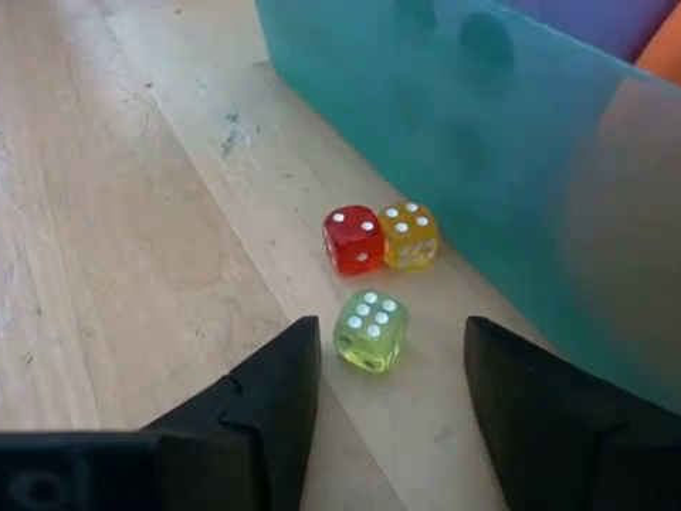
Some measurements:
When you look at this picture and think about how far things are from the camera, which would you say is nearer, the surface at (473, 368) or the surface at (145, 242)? surface at (473, 368)
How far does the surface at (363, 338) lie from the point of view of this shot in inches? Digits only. 4.2
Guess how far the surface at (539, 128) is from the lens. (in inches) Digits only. 3.5
